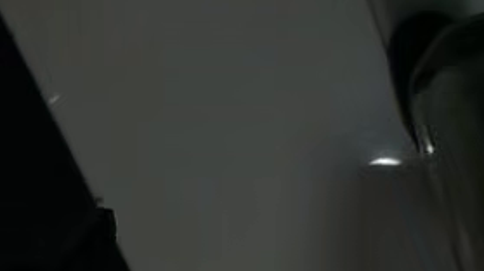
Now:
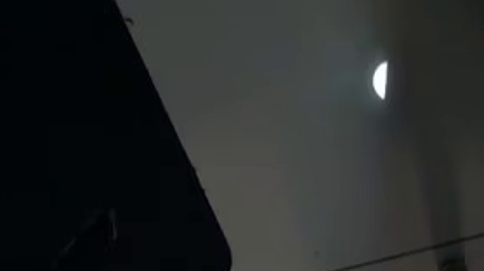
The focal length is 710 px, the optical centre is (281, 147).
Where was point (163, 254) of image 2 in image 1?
out of view
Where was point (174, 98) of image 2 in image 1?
[140, 266]
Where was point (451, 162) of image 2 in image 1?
out of view
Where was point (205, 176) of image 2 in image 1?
out of view
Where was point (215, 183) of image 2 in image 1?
out of view
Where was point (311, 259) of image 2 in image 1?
out of view
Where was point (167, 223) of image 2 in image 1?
out of view
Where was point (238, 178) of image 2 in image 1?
out of view
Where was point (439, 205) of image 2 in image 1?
out of view
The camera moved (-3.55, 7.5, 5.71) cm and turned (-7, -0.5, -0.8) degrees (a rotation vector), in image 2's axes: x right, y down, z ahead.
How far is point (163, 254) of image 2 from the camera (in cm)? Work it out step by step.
Match in image 1: out of view, so can't triangulate
Estimated depth ≈ 73.7 cm
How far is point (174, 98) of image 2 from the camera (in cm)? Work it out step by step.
Match in image 1: (140, 266)
Lens distortion: small
With the camera's turn undone = (140, 266) rotated by (7, 0.5, 0.8) degrees = (147, 176)
Parallax in y = 176 - 98 = 78 px
Pixels from centre = 176 - 147 = 29 px
Depth = (focal length · move down - pixels from centre · move ahead) / parallax = (710 · 7.5 - 29 · 5.71) / 78 = (5325 - 165.59) / 78 = 5159.41 / 78 = 66.1 cm
